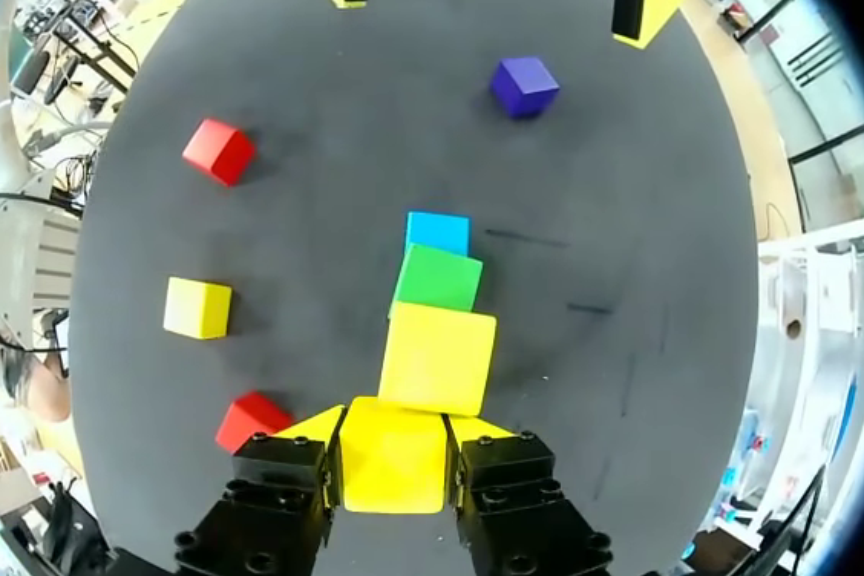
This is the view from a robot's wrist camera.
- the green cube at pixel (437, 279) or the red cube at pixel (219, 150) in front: The green cube
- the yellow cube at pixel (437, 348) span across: 1.2 in
